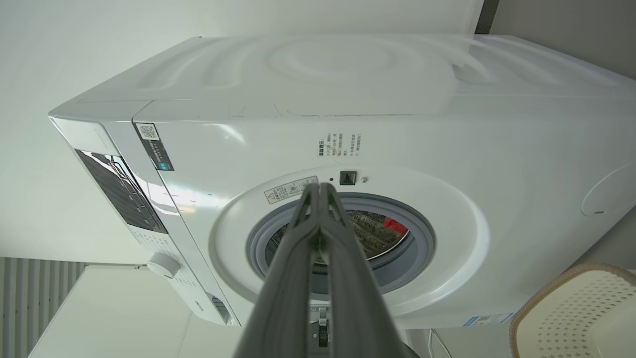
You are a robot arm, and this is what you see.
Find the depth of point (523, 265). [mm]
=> Depth: 446 mm.
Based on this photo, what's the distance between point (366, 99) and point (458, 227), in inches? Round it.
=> Close to 11 in.
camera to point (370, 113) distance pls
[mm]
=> It's 262 mm away.
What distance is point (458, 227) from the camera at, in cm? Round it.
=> About 40 cm from the camera.
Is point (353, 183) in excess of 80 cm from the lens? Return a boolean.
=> False
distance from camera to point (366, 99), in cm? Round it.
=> Estimated at 29 cm.
